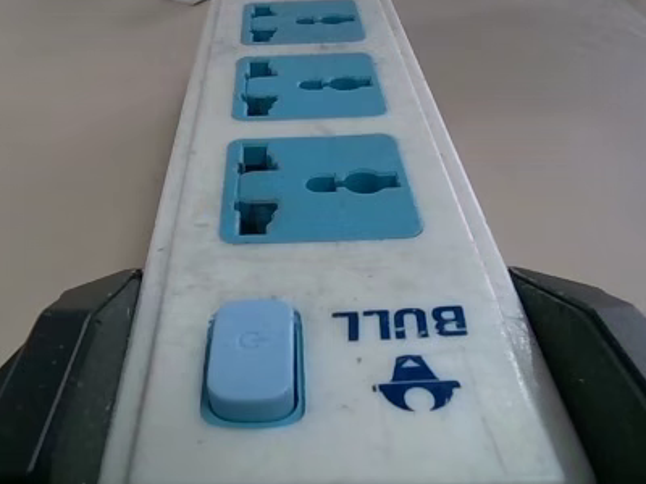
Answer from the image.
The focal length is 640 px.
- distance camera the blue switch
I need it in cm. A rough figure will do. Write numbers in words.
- eight centimetres
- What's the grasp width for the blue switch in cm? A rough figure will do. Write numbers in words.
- one centimetre
